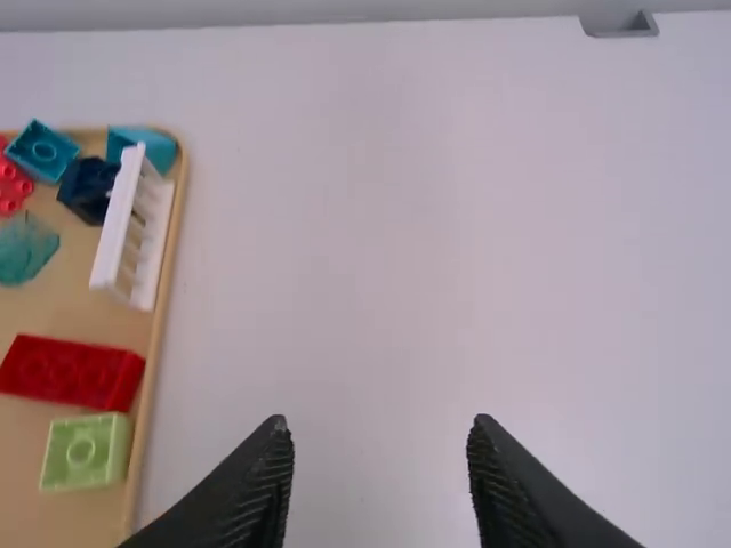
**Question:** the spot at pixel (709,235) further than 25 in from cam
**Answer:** no

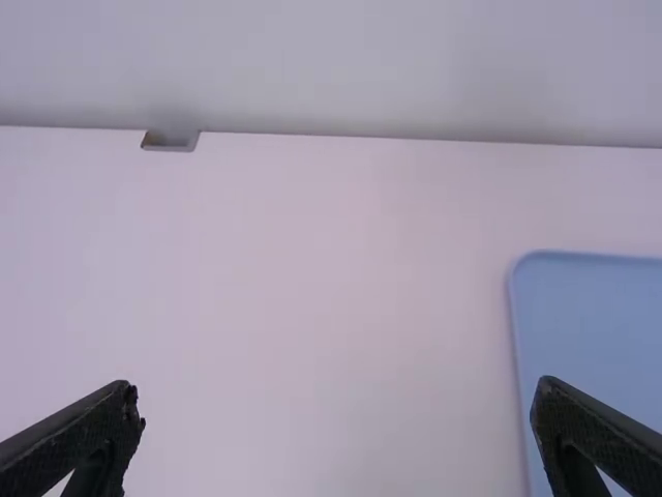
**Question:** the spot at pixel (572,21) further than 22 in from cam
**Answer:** no

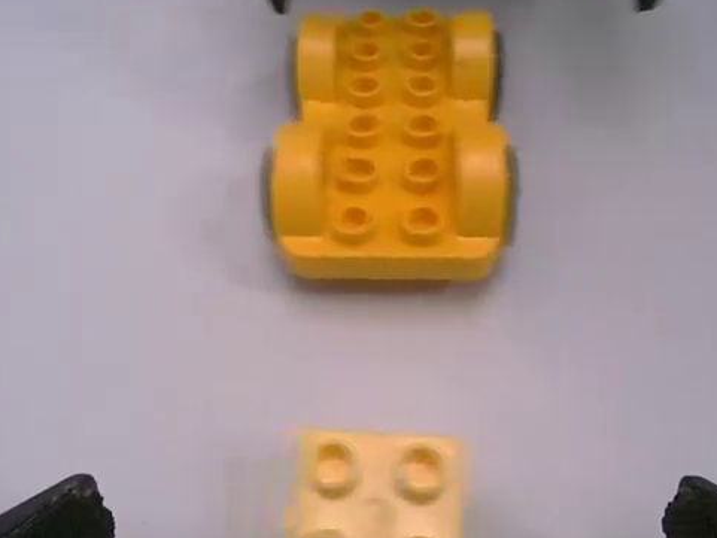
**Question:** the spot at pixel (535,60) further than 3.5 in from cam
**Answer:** yes

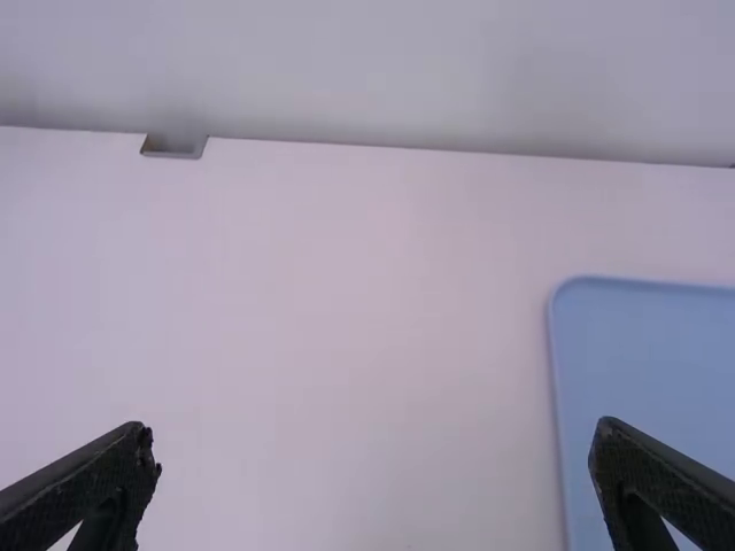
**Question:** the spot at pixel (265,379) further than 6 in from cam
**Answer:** yes

